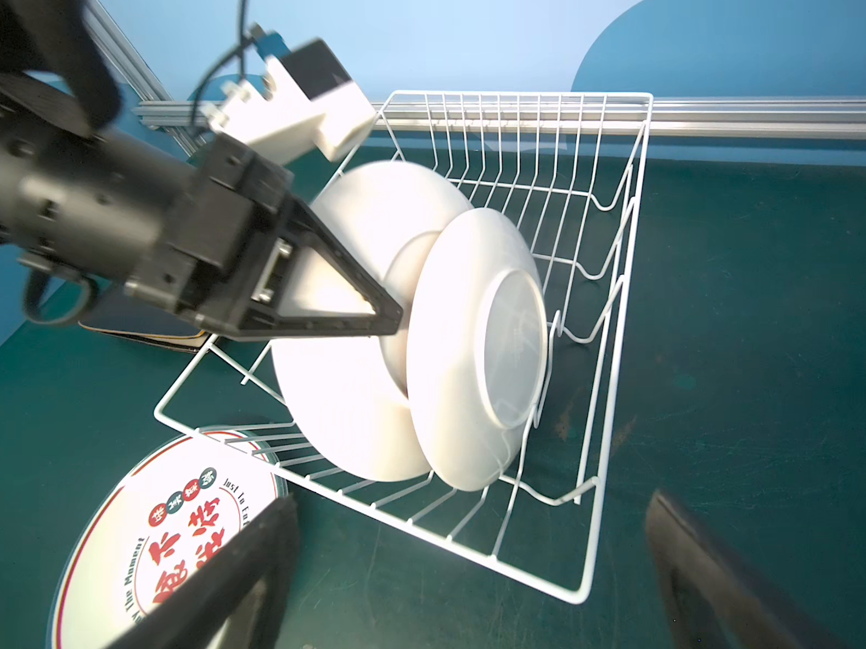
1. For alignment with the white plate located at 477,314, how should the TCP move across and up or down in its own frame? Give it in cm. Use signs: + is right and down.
(1.1, 2.2)
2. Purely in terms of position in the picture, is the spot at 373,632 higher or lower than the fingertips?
lower
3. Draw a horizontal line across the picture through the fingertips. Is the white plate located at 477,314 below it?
no
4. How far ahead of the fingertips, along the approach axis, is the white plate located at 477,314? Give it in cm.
13.9
